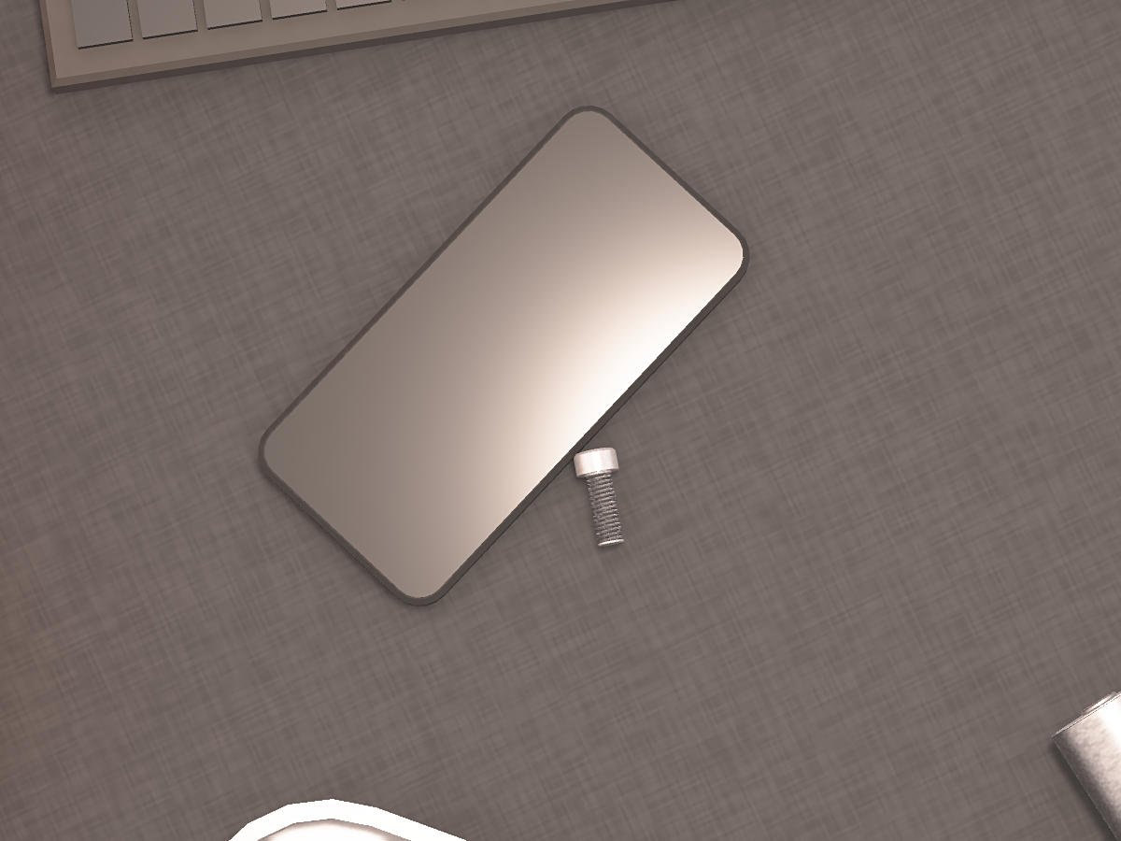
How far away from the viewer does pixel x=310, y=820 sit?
46.2 inches
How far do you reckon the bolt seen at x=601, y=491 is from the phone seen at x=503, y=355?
1.9 inches
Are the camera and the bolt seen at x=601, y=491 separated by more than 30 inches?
yes
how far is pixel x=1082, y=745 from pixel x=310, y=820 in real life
8.6 inches
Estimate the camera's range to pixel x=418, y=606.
47.0 inches
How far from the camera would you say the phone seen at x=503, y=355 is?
47.0 inches
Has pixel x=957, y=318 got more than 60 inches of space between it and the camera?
no
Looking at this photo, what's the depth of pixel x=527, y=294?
47.1 inches
